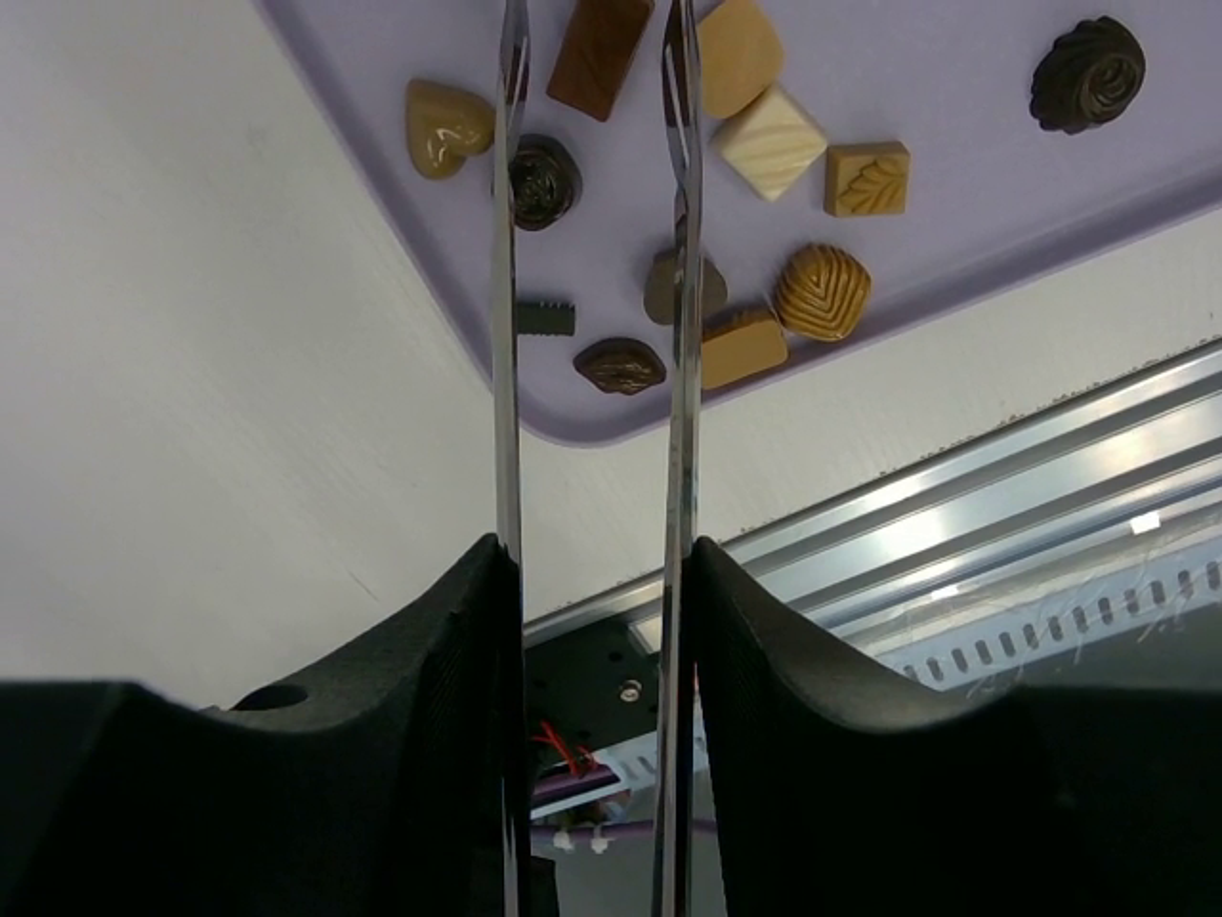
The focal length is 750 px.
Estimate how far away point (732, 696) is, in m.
0.089
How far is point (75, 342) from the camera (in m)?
0.278
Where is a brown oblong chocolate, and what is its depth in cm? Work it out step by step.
Location: (598, 48)
Edges: (565, 36), (630, 62)
Span in the image = sqrt((630 - 565)^2 + (62 - 36)^2) = 70 px
Real span ≈ 2.0 cm
Distance from the camera = focal length * real span / span in the image = 750 * 2.0 / 70 = 21.4 cm
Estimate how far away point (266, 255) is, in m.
0.258
